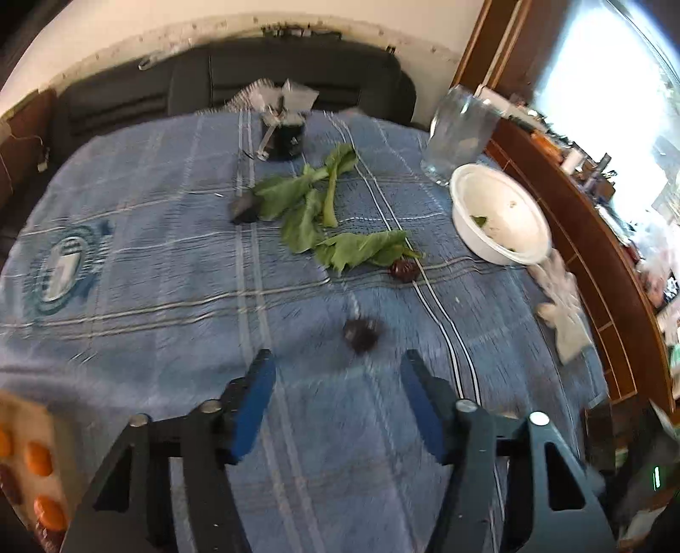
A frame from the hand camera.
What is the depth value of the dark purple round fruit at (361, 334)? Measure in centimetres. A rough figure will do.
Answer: 18 cm
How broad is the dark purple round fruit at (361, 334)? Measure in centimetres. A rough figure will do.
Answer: 3 cm
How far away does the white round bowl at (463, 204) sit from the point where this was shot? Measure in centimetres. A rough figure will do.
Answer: 27 cm
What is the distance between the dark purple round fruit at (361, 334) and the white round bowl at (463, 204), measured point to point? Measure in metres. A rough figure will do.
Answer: 0.20 m
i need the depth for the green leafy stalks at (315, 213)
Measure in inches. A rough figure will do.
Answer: 10 in
